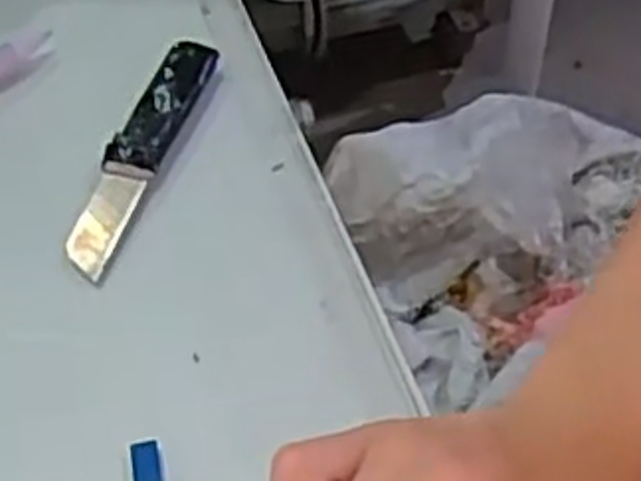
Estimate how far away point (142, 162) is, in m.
0.448
